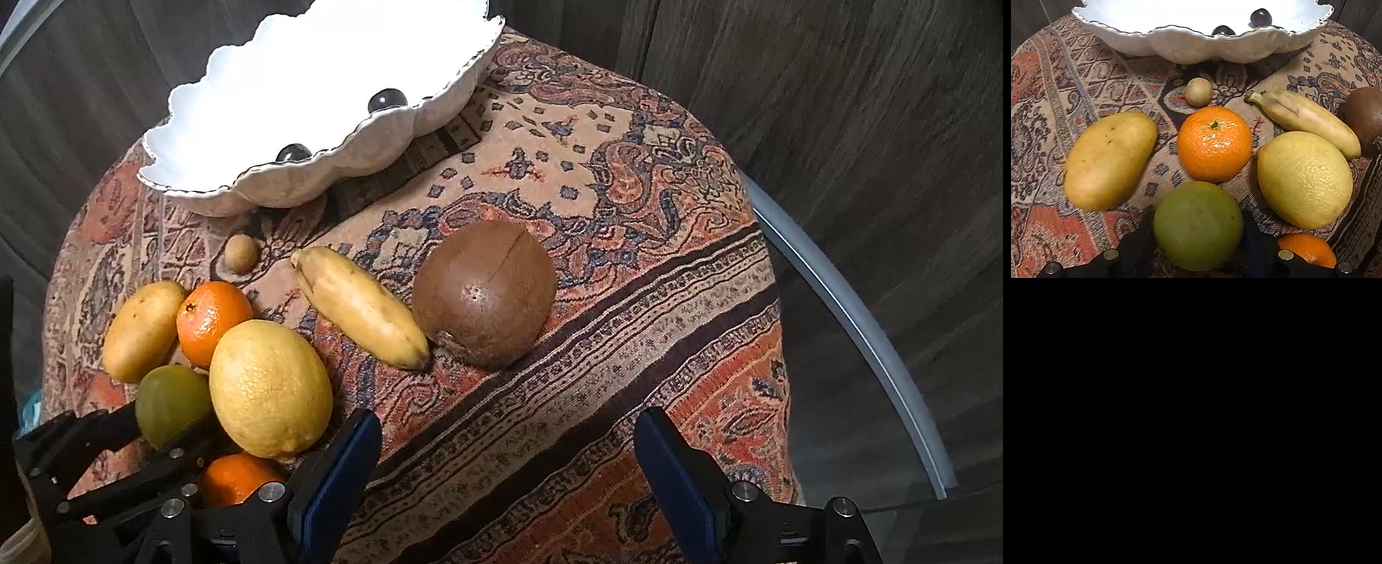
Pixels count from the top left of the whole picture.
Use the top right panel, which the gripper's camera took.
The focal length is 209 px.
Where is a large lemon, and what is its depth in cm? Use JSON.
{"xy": [1305, 184], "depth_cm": 9.2}
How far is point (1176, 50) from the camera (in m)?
0.128
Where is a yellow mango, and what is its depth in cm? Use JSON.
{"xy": [1108, 159], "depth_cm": 11.2}
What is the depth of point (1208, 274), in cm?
11.4
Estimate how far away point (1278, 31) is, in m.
0.109
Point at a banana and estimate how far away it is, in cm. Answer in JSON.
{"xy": [1305, 121], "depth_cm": 13.7}
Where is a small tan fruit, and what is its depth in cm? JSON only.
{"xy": [1199, 91], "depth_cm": 15.2}
